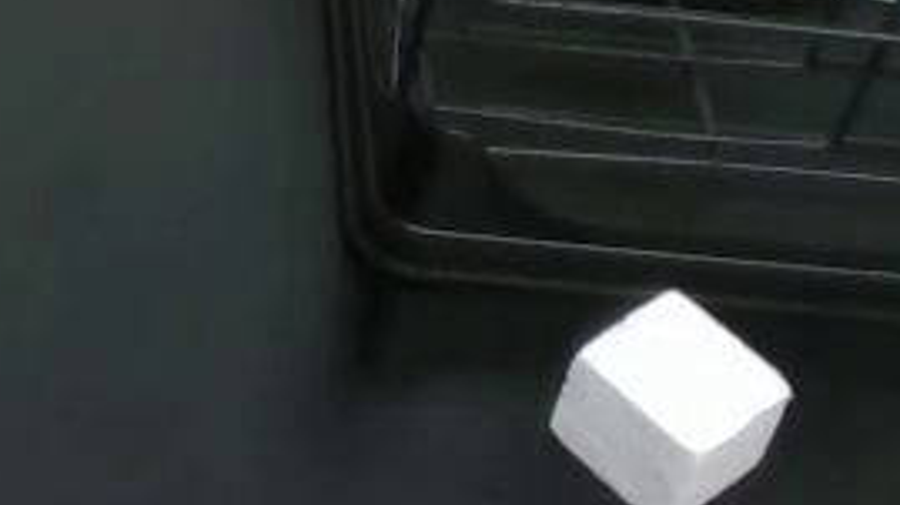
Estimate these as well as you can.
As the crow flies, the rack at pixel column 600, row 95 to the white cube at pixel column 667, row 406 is 116 mm.
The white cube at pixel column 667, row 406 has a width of 43 mm.
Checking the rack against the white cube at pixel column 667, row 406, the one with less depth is the white cube.
